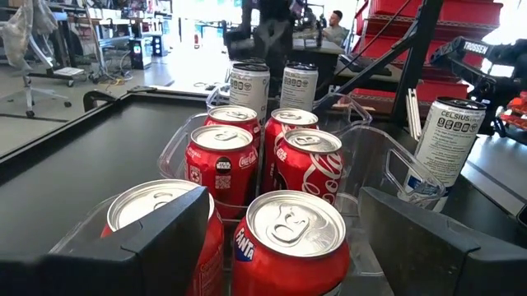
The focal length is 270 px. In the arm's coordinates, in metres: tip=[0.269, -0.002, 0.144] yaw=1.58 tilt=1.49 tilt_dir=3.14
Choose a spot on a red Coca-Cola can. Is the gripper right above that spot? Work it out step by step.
Red Coca-Cola can: pixel (291, 252)
Spot straight below the gripper: (282, 257)
Offset right in the picture ≈ 0.004 m
Offset up in the picture ≈ 0.002 m
Picture right, in the arm's axes = (cos(yaw), sin(yaw)) = (cos(1.58), sin(1.58)) = (-0.009, 1.000)
Picture up, in the arm's axes = (-sin(yaw), cos(yaw)) = (-1.000, -0.009)
Move = offset right × picture right + offset up × picture up = 0.004 × (-0.009, 1.000) + 0.002 × (-1.000, -0.009) = (-0.002, 0.004) m
New position = tip + move = (0.269, -0.002) + (-0.002, 0.004) = (0.267, 0.002) m
Length of the move = √((-0.002)² + 0.004²) = 0.004 m
Lined up (within 0.02 m)? 0.004 < 0.02, so yes
